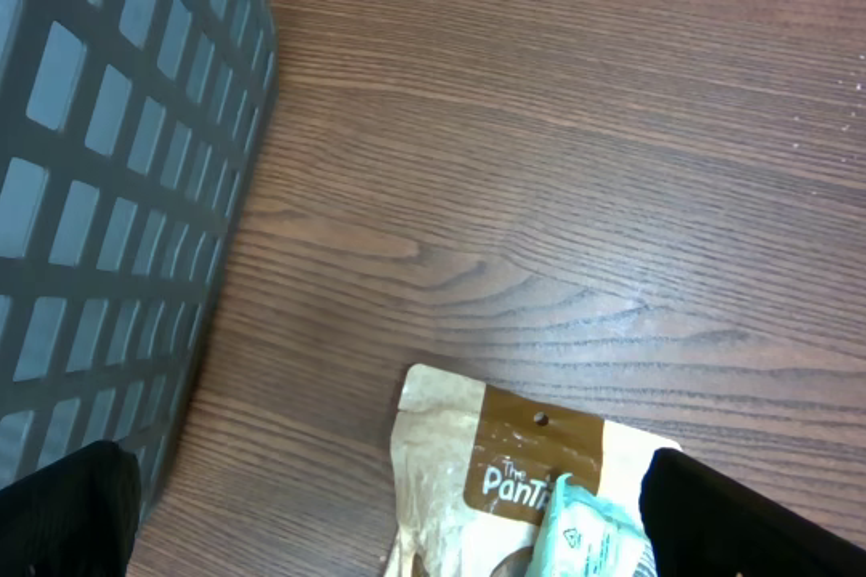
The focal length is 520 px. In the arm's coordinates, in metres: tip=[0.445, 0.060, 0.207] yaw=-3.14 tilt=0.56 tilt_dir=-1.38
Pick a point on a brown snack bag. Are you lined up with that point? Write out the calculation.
Brown snack bag: pixel (486, 443)
Going straight down, the gripper lands at: (422, 384)
Offset right in the picture ≈ 0.034 m
Offset up in the picture ≈ -0.028 m
Picture right, in the arm's axes = (cos(yaw), sin(yaw)) = (cos(-3.14), sin(-3.14)) = (-1.000, -0.002)
Picture up, in the arm's axes = (-sin(yaw), cos(yaw)) = (0.002, -1.000)
Move = offset right × picture right + offset up × picture up = 0.034 × (-1.000, -0.002) + (-0.028) × (0.002, -1.000) = (-0.034, 0.028) m
Target = tip + move = (0.445, 0.060) + (-0.034, 0.028) = (0.411, 0.088) m
Distance to move = √((-0.034)² + 0.028²) = 0.044 m
Lined up (within 0.02 m)? 0.044 ≥ 0.02, so no
